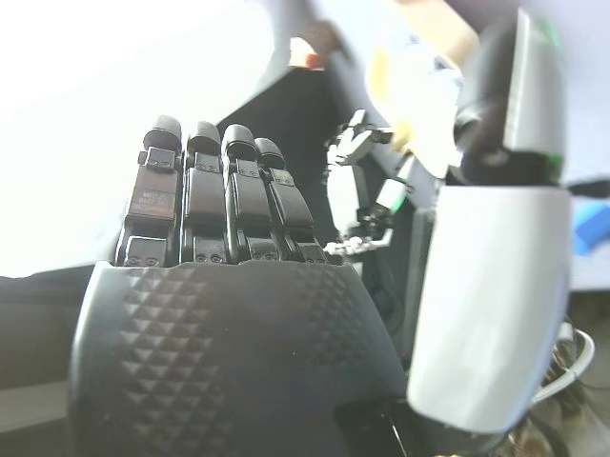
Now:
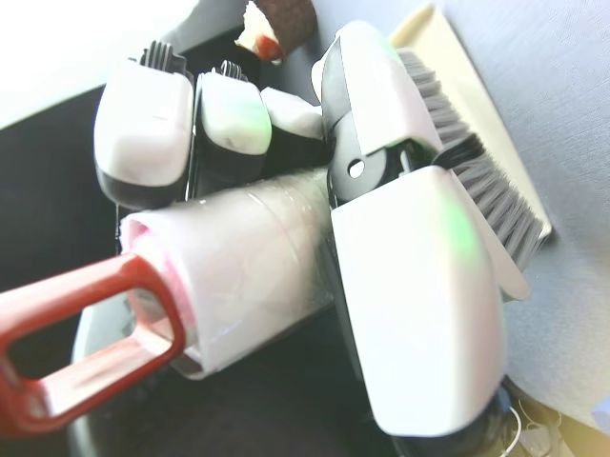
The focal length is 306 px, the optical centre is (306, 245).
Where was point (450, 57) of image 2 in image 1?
[398, 19]
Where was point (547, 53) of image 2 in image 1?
out of view
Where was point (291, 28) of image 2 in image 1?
[326, 46]
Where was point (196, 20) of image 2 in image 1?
[276, 65]
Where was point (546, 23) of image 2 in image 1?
out of view
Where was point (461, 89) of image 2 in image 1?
[410, 34]
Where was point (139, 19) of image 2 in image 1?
[242, 74]
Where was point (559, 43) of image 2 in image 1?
out of view
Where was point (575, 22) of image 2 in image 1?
out of view
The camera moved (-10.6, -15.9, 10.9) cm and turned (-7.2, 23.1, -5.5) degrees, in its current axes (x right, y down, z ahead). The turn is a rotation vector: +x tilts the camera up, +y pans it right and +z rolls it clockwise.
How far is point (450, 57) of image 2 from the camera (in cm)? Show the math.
Match in image 1: (398, 19)
Lens distortion: too large to triangulate
Estimated depth ≈ 21.0 cm
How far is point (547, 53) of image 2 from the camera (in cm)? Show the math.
Match in image 1: out of view, so can't triangulate
Estimated depth ≈ 15.8 cm
